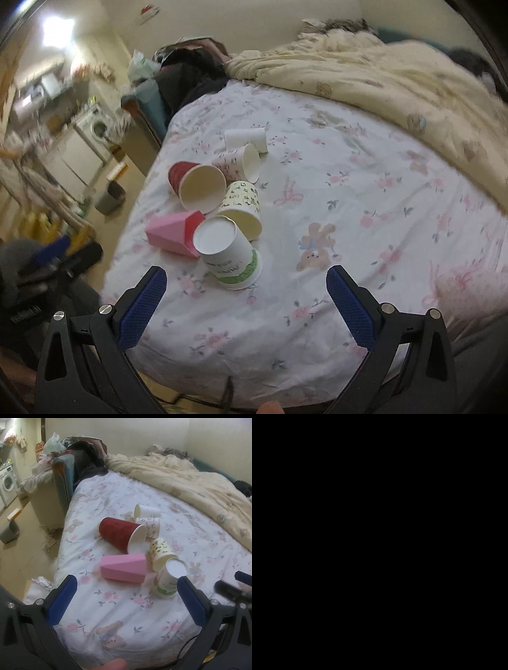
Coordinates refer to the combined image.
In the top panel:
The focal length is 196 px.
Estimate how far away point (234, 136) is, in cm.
36.6
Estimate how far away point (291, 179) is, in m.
0.34
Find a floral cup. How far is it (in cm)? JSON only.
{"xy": [238, 161], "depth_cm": 31.7}
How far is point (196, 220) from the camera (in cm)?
28.0
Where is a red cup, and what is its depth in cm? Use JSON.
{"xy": [197, 188], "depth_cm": 32.0}
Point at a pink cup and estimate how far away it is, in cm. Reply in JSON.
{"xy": [171, 235], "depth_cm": 26.2}
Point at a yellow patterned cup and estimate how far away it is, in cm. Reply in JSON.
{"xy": [243, 207], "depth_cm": 25.1}
